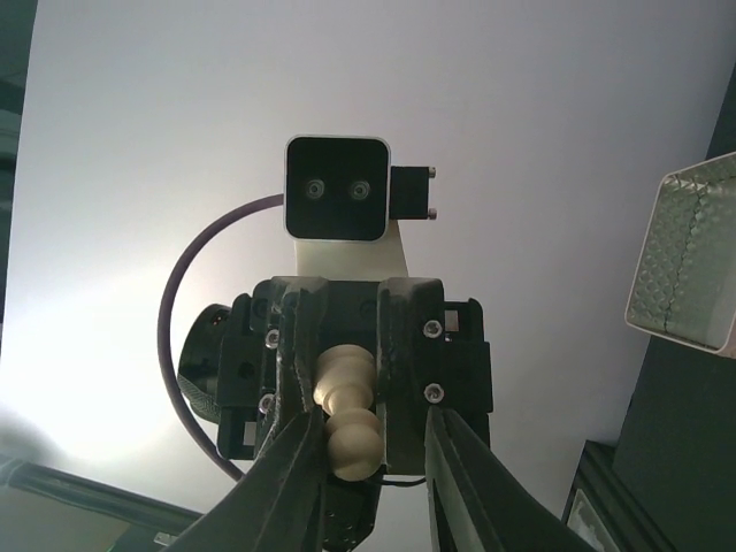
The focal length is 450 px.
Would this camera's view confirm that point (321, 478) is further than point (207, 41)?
No

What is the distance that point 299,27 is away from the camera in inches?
24.80

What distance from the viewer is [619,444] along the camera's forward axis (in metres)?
0.558

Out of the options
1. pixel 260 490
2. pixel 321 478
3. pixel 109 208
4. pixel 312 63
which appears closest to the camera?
pixel 260 490

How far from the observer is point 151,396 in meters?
0.728

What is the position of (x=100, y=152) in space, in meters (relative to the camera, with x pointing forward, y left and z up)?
(0.690, 0.407, 0.193)

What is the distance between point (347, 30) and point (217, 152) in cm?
25.4

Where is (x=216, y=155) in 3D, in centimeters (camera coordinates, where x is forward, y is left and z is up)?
(66.5, 21.7, 18.0)

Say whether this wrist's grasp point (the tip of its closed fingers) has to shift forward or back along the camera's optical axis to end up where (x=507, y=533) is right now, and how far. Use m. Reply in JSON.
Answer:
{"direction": "back", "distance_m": 0.044}

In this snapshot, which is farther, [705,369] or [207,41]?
[207,41]

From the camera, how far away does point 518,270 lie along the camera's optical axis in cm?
62.5

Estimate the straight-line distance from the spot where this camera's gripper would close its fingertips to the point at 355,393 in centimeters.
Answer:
0.9

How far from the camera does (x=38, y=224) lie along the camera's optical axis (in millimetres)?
720

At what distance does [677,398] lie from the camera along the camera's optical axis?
0.464m

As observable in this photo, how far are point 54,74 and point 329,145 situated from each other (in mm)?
736

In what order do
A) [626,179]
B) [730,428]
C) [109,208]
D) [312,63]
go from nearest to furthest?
[730,428]
[626,179]
[312,63]
[109,208]

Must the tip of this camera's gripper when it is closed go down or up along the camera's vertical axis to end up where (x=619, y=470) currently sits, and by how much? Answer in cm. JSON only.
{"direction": "down", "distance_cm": 20.3}

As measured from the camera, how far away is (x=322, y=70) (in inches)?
24.90

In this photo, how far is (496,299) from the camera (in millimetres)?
634

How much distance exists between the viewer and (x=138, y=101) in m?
0.672

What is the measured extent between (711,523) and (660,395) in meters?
0.142

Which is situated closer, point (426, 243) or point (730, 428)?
point (730, 428)

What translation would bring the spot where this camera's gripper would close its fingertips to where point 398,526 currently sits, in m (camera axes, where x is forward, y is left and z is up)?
(0.581, -0.050, -0.343)

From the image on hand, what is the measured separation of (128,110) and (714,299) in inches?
31.19

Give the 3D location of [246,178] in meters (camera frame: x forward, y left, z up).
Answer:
(0.663, 0.172, 0.145)

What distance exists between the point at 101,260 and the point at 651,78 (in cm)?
83.4

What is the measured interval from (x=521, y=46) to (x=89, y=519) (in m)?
0.999
